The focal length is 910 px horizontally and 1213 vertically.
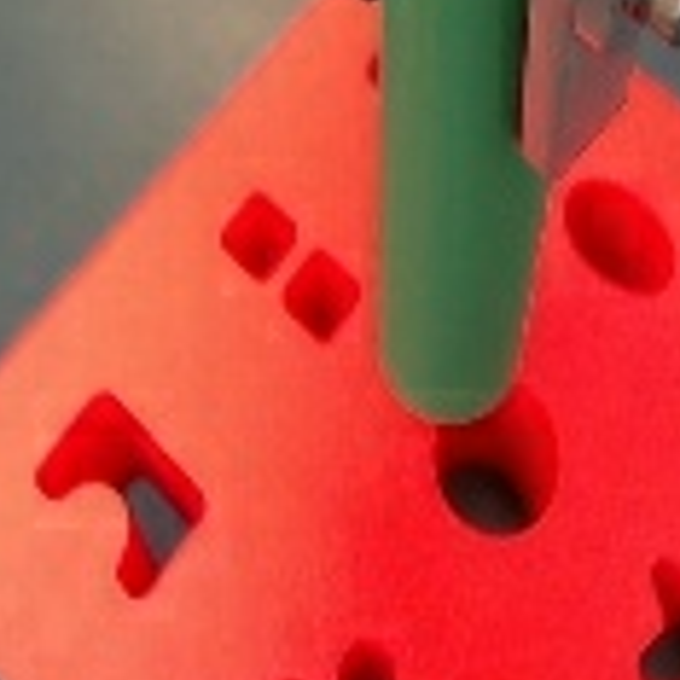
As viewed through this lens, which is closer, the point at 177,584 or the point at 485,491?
the point at 177,584

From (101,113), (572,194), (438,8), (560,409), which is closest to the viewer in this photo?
(438,8)

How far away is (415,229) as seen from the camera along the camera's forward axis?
0.157 m

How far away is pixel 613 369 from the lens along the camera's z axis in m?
0.262

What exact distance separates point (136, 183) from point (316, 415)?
128 mm

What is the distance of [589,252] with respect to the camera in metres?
0.307

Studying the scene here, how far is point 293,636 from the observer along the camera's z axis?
240 millimetres

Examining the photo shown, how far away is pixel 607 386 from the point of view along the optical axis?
0.854ft

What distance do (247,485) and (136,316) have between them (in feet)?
0.169

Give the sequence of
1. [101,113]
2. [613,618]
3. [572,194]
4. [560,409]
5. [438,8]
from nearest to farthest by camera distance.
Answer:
1. [438,8]
2. [613,618]
3. [560,409]
4. [572,194]
5. [101,113]

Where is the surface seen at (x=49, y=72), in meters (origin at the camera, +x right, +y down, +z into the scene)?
(-0.115, -0.080, 0.366)

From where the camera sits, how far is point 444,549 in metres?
0.246

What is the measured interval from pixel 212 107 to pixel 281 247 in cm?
8.5

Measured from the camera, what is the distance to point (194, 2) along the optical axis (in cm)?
37.8

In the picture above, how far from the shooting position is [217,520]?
0.821 feet

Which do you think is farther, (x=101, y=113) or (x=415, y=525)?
(x=101, y=113)

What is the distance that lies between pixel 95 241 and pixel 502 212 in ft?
0.728

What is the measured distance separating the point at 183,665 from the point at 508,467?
111 mm

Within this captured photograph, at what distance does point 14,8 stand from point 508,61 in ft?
0.996

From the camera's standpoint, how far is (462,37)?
0.126m

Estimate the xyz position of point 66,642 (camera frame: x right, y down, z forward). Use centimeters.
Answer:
(-6.7, 5.6, 24.1)

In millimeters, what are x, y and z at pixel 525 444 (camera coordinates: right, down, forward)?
(57, 24, 276)

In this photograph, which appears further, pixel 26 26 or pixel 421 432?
pixel 26 26
